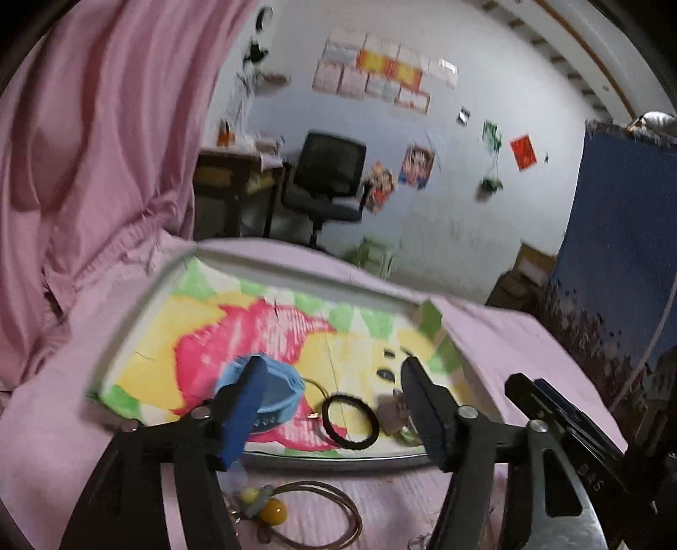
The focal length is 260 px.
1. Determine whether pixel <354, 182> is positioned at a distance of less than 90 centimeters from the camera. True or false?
false
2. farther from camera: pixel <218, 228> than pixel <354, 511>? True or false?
true
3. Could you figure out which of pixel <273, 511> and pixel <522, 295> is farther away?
pixel <522, 295>
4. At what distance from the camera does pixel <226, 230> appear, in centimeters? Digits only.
89.9
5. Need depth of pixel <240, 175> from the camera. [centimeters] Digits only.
81.1
